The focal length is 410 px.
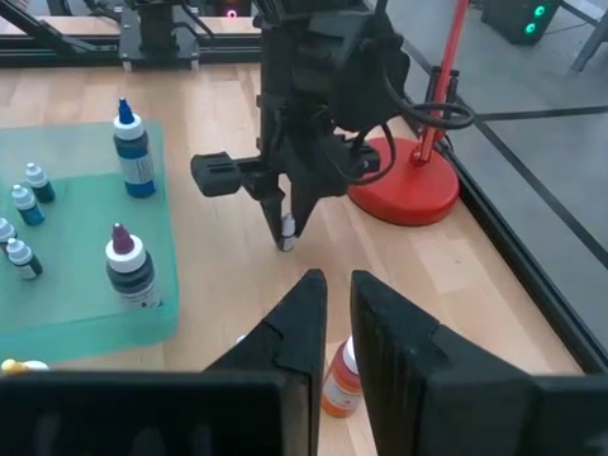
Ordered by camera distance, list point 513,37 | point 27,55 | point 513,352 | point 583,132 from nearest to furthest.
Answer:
point 513,352
point 27,55
point 583,132
point 513,37

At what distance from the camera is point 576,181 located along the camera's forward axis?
2237mm

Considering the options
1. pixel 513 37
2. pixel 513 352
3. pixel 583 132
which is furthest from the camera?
pixel 513 37

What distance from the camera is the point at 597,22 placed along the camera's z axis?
3199 mm

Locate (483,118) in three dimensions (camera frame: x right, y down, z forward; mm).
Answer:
(1113, -681, 2583)

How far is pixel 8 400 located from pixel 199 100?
0.636m

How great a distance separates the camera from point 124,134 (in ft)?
1.339

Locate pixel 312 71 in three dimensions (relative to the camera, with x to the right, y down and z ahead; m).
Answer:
(0.006, -0.116, 0.306)

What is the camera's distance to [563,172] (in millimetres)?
2275

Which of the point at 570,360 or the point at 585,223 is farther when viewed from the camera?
the point at 585,223

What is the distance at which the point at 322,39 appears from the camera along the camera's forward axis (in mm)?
293

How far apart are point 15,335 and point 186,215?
0.209 meters

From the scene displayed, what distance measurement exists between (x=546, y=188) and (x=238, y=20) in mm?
1953

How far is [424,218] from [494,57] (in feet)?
10.776

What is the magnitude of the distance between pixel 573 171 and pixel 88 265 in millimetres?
2569

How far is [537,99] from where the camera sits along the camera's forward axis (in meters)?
2.828

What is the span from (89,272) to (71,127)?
17.0 cm

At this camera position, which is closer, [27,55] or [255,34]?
[27,55]

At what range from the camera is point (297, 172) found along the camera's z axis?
0.364m

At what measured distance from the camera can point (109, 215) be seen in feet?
1.472

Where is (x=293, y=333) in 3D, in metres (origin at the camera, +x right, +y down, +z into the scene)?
(-0.002, 0.018, 0.071)

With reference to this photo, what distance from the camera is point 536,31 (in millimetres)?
3426

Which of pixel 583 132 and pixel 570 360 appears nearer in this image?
pixel 570 360
